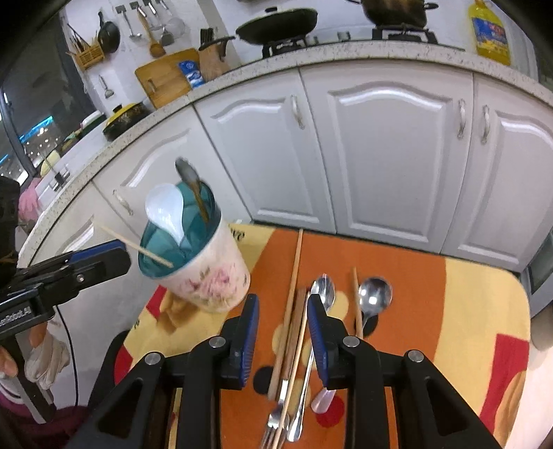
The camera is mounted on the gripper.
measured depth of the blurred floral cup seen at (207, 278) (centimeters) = 21.4
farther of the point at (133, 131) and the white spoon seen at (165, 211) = point at (133, 131)
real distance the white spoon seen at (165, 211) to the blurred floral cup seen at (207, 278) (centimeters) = 11.0
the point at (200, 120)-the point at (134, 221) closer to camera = point at (134, 221)
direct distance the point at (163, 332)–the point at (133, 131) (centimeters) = 58.3
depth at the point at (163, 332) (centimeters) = 27.0
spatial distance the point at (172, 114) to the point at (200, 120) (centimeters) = 13.1
